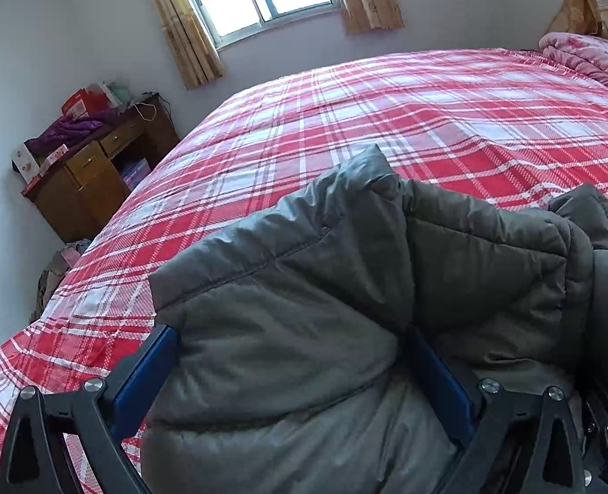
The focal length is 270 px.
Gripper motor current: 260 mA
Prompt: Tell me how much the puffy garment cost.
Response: I can't tell from the photo what the garment cost.

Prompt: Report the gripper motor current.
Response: 260 mA

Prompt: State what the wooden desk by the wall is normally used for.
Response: A desk is normally used for working or writing at and for storing things in its drawers.

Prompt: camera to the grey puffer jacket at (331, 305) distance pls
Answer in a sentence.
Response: The camera is separated from the grey puffer jacket at (331, 305) by 0.102 m.

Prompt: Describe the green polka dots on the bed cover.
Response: It has no polka dots; it's red and white plaid.

